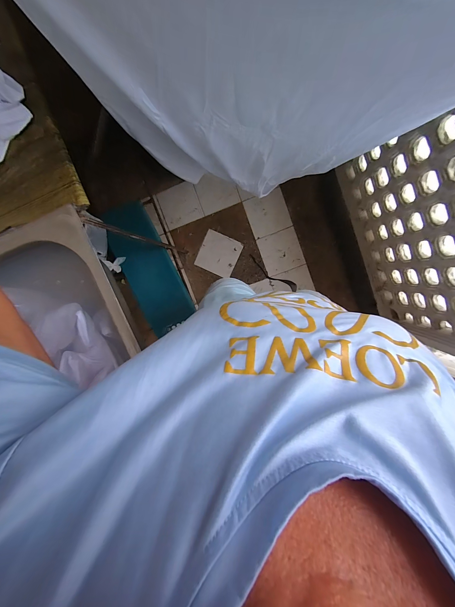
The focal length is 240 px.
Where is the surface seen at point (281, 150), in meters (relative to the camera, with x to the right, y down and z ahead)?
(0.117, -0.329, 0.522)

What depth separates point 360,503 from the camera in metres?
0.117

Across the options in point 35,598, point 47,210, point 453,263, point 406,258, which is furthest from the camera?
point 406,258

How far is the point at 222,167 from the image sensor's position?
24.50 inches

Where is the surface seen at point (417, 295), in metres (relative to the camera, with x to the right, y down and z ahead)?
(0.686, -0.029, 0.868)

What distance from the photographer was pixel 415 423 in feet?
0.459

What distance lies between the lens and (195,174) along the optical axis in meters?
0.748

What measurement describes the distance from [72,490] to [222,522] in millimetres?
81

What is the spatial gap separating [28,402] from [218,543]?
143 mm

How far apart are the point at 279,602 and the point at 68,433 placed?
5.14 inches

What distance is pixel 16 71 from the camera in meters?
0.438

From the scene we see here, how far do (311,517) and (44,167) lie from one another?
1.937 ft

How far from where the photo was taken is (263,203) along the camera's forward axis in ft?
4.005

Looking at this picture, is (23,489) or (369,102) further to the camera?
(369,102)

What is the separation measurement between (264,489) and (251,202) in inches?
49.55

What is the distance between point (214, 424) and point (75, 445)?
0.081 m

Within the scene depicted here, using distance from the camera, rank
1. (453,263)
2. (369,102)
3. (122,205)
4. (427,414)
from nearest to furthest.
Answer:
(427,414)
(369,102)
(453,263)
(122,205)

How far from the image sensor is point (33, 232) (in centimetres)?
45.6

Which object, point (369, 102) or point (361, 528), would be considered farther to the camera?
point (369, 102)

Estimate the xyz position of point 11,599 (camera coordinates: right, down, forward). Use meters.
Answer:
(-0.091, 0.125, 0.106)

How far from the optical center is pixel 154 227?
1036 millimetres

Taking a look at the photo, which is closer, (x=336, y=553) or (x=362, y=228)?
(x=336, y=553)

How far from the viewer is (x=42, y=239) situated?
0.456m
